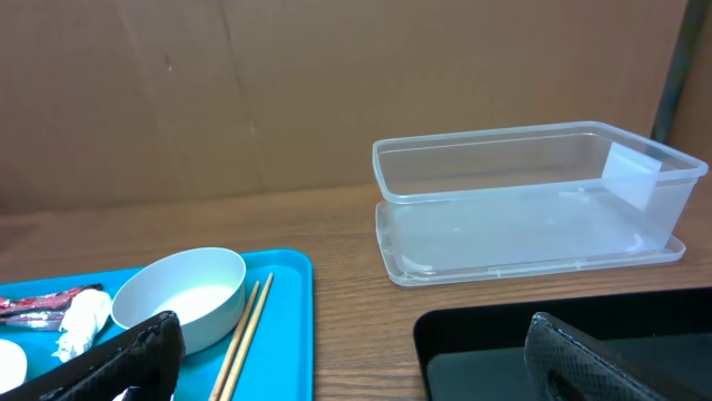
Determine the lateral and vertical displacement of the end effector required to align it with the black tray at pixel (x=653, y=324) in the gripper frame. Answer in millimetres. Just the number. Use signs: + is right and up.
(248, -146)
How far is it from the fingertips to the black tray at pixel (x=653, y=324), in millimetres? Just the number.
328
